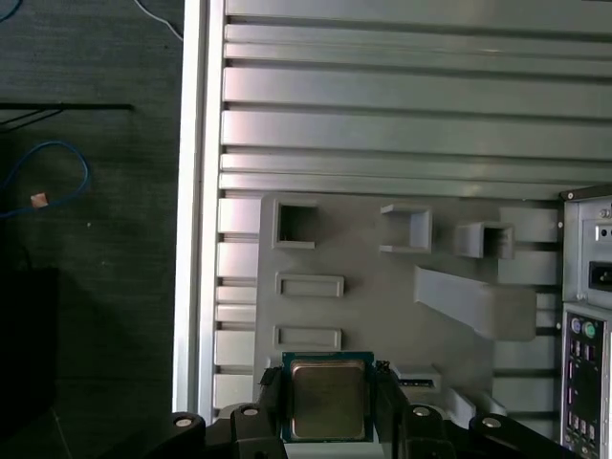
the cpu @ column 327, row 396 camera range (cm) = 14.9
lens-to-spot at column 185, row 292 distance (cm) = 33.9
closest to lens, the spot at column 155, row 82 or the grey holder plate @ column 382, row 297 = grey holder plate @ column 382, row 297
distance the grey holder plate @ column 382, row 297 to the spot at column 249, row 99 (cm) = 21.7
the spot at column 249, row 99 camera distance (cm) = 34.4
